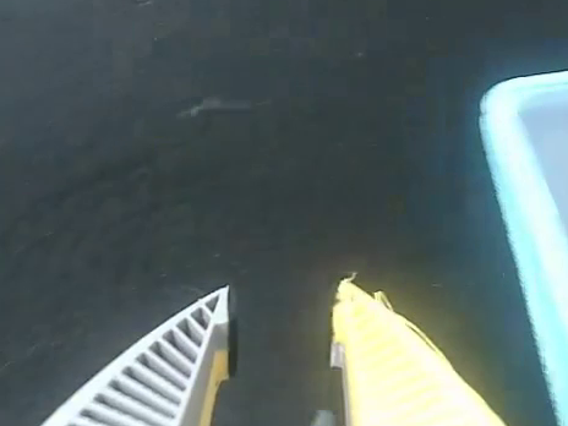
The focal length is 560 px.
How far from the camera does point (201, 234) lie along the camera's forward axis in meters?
0.258

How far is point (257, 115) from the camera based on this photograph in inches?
12.10

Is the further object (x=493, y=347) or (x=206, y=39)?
(x=206, y=39)

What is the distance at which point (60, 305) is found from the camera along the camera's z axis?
9.40 inches

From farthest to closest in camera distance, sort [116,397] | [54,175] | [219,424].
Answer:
[54,175]
[219,424]
[116,397]

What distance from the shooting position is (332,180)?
269 millimetres

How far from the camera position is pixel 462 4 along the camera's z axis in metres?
0.350

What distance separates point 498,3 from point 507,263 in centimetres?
19.7

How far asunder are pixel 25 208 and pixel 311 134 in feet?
0.490

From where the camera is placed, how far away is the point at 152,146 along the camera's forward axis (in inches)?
11.87

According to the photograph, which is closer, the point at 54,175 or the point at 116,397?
the point at 116,397

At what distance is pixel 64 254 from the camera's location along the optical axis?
25.9 cm

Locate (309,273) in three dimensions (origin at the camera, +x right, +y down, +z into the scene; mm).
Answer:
(11, 26, 235)

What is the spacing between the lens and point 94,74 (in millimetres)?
346

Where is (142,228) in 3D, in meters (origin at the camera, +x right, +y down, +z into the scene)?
(-0.067, 0.007, 0.265)

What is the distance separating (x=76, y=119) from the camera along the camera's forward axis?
1.055 feet

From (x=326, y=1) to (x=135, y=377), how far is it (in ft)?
1.060

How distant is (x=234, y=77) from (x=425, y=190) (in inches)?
5.46

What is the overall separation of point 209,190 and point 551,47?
205mm

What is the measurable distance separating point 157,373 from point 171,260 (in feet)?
0.490

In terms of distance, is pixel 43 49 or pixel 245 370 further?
pixel 43 49

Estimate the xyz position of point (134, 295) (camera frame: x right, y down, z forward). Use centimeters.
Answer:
(-6.4, 3.5, 23.8)

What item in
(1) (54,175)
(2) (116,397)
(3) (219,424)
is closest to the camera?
(2) (116,397)
